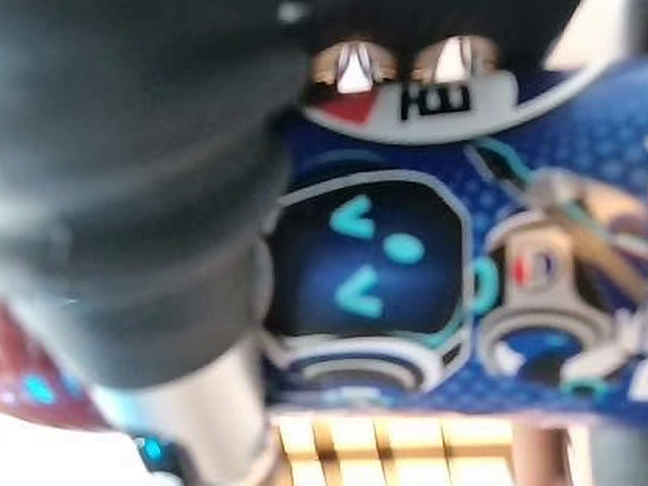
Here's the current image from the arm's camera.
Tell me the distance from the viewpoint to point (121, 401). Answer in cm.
7.2 centimeters
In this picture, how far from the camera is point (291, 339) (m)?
0.090 meters
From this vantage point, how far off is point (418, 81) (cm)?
9.2 centimeters
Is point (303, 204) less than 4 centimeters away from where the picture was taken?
no
